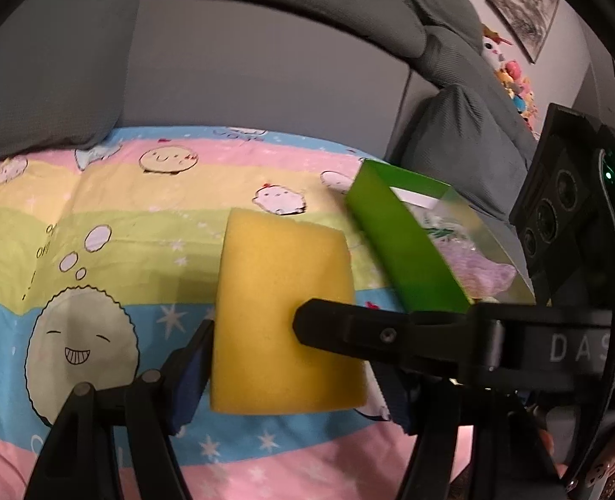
depth at point x=224, y=358 ... 8.5 cm
closer: point x=387, y=241 or point x=380, y=425 ... point x=380, y=425
farther item, point x=343, y=339 vs point x=162, y=196 ... point x=162, y=196
point x=400, y=352 → point x=224, y=358 length ... 6.0 cm
point x=400, y=352 camera distance ... 6.7 cm
point x=372, y=158 camera depth ... 61.4 cm
true distance point x=380, y=425 to point x=387, y=241 ... 19.3 cm
